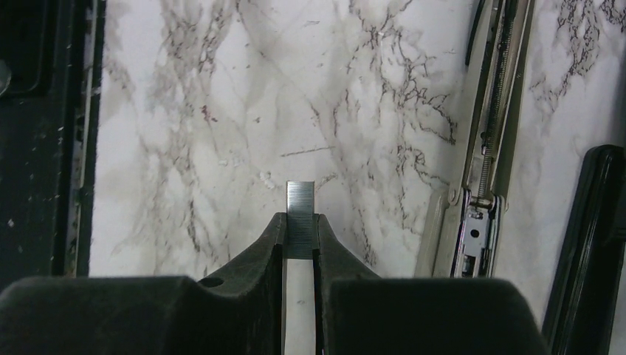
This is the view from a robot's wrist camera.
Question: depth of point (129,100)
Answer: Approx. 209 mm.

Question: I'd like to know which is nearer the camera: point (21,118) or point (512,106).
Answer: Point (512,106).

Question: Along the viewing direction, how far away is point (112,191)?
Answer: Approx. 201 mm.

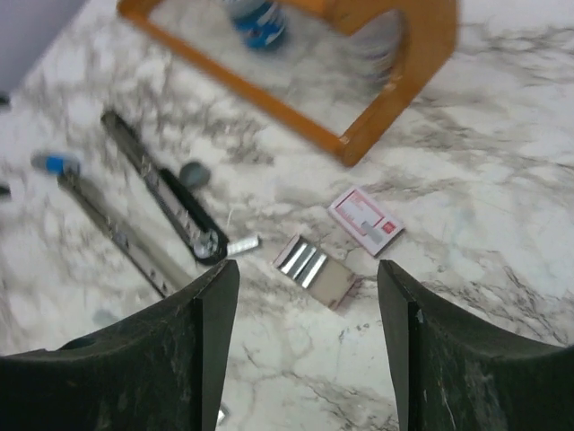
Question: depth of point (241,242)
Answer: Approx. 417 mm.

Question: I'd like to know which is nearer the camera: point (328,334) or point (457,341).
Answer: Point (457,341).

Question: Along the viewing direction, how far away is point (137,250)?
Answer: Approx. 471 mm.

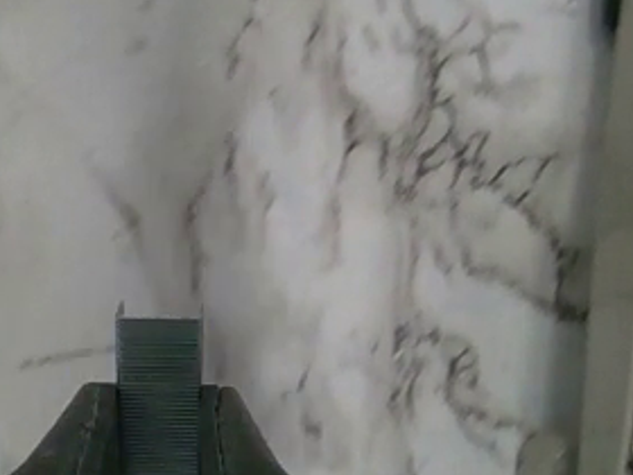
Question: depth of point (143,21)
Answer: Approx. 176 mm.

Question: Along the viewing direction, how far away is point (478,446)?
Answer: Approx. 181 mm.

